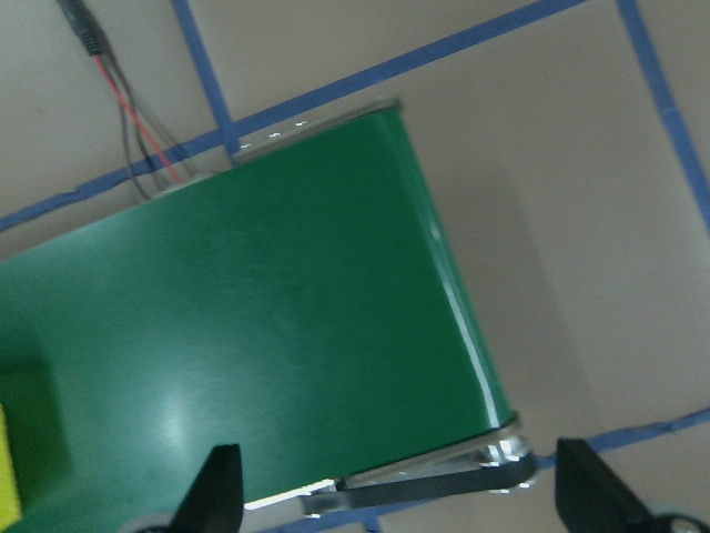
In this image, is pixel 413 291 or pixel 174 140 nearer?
pixel 413 291

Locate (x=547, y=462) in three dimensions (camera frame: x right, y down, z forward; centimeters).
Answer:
(10.8, 11.3, 29.4)

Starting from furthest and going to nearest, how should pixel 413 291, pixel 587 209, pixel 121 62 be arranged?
pixel 121 62
pixel 587 209
pixel 413 291

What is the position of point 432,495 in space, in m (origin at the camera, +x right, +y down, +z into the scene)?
(0.036, 0.113, 0.253)

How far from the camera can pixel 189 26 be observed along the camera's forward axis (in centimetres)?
31.4

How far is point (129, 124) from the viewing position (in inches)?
12.68

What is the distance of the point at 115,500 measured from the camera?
0.258 metres

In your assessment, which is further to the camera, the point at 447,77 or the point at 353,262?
the point at 447,77

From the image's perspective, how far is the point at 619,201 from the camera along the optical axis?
11.24 inches

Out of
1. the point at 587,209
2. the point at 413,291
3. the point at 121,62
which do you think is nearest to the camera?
the point at 413,291

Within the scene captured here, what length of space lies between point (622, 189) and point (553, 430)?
0.464 ft

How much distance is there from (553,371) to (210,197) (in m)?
0.209

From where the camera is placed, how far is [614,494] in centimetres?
11.5

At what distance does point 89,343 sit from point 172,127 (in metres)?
0.141

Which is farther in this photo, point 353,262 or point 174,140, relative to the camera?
point 174,140

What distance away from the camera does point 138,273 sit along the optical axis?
25.1 cm

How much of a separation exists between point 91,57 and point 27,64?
4.6cm

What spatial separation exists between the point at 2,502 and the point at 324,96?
0.920 feet

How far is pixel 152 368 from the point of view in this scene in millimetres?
252

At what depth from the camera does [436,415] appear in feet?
0.763

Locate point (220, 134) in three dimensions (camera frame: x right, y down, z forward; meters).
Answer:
(-0.086, -0.080, 0.315)

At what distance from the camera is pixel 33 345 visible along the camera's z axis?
0.855 ft

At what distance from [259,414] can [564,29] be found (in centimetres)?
26.4
